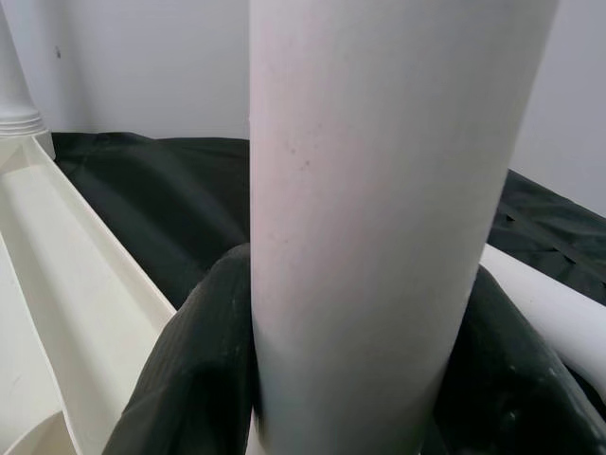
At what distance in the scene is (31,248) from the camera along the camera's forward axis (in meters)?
0.258

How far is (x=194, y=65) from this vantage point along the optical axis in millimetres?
500

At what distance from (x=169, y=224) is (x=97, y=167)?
17.0cm

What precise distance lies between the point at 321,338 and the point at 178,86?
1.711 ft

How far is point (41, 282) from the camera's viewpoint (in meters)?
0.224

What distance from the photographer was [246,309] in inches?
2.52

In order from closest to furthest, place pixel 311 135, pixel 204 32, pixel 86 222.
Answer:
pixel 311 135, pixel 86 222, pixel 204 32

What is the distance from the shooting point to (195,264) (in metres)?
0.259

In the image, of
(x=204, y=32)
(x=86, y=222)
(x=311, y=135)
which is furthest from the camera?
(x=204, y=32)

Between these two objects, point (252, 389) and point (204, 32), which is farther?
point (204, 32)

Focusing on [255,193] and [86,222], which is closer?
[255,193]

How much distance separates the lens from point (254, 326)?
0.064 m

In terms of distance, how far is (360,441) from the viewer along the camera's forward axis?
0.062 meters

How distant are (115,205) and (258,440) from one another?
1.045 feet

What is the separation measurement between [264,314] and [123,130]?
53.7 centimetres

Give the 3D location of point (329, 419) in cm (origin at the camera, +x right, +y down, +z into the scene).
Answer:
(0.4, 3.1, 6.1)

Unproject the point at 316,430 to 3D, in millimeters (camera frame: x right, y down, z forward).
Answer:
(2, 34, 62)

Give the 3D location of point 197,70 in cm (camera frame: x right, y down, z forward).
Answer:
(-13.9, -20.0, 50.3)

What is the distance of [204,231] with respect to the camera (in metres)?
0.305

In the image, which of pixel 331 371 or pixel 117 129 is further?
pixel 117 129

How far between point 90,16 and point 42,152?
0.581 feet

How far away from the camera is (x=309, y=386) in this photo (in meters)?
0.059

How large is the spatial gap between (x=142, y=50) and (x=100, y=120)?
0.357 ft
